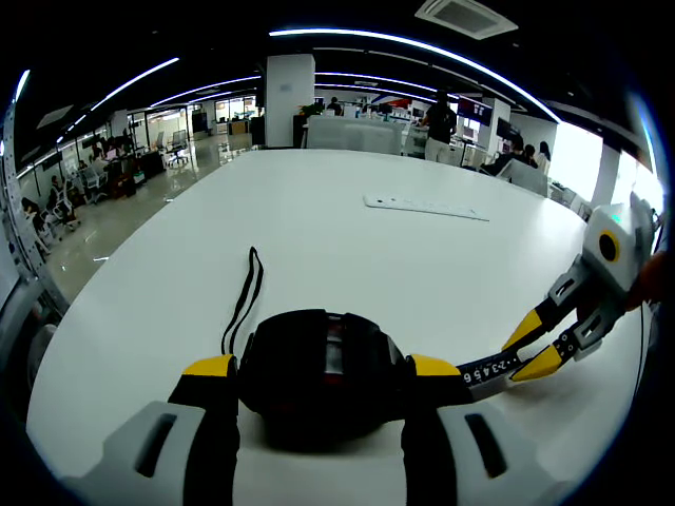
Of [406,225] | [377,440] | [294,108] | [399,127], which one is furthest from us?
[294,108]

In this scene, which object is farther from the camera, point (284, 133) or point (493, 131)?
point (284, 133)

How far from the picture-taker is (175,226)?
0.326 m

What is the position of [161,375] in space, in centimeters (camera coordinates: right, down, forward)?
(-14.5, 10.3, 12.8)

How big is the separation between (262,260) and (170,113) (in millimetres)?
6578

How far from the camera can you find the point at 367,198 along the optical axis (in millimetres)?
431

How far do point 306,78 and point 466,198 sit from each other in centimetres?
524.5

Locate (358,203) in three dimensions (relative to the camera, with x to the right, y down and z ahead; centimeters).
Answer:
(5.1, -9.7, 41.1)

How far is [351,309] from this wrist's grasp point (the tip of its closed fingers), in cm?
9.5

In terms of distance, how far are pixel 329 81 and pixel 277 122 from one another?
84.06 inches

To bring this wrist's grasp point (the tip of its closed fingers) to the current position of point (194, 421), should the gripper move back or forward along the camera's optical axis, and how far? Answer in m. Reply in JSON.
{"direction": "back", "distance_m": 0.066}

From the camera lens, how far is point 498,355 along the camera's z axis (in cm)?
13.6

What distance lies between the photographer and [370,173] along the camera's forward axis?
598 millimetres

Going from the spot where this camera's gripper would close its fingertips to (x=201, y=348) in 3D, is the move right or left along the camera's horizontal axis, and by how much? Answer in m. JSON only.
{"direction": "left", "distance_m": 0.116}

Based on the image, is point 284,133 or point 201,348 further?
point 284,133

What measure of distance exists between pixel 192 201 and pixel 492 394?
57.6 centimetres

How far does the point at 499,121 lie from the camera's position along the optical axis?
2.504m

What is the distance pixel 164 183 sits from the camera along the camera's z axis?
2.907m

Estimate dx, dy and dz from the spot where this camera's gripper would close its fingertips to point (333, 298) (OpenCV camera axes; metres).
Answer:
(0.000, -0.015, 0.104)

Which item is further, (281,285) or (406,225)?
(406,225)

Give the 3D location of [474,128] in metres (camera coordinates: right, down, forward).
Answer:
(2.304, -2.048, 2.595)

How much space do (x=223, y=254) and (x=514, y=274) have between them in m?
0.426

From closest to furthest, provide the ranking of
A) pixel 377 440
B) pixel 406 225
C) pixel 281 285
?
1. pixel 377 440
2. pixel 281 285
3. pixel 406 225

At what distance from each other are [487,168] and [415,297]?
10.523 ft

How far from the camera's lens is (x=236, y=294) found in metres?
0.215

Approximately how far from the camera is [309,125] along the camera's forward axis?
920 mm

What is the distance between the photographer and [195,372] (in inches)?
3.09
